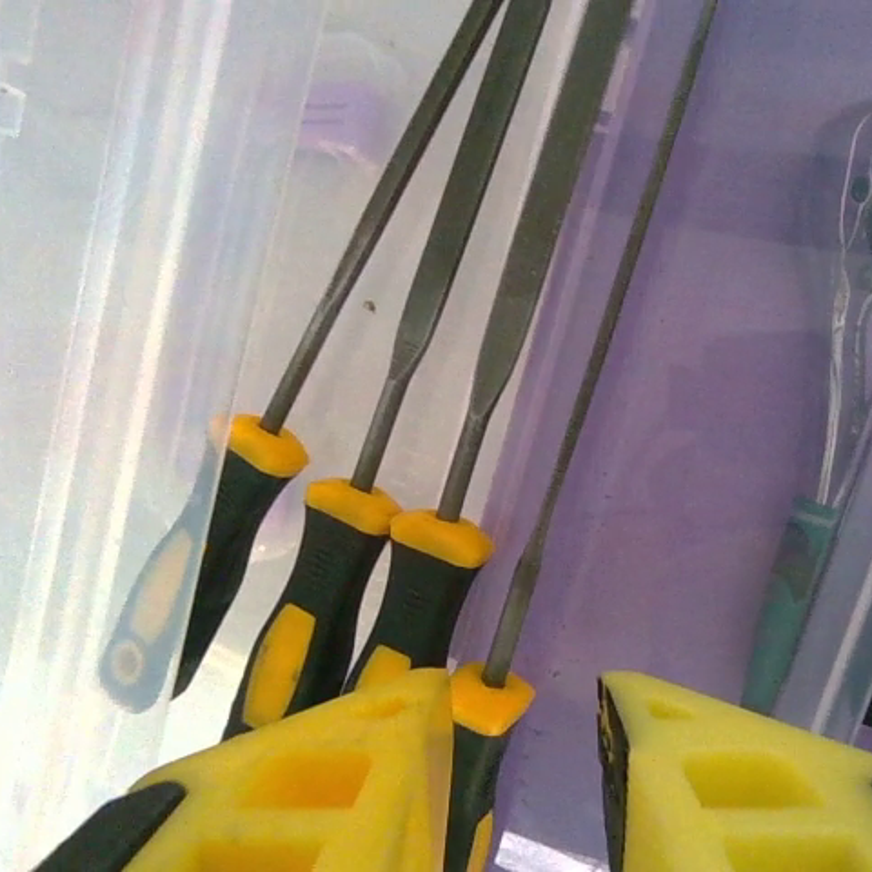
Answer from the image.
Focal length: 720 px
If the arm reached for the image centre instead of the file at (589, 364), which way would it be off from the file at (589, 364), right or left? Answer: left
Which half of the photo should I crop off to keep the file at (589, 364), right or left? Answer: left
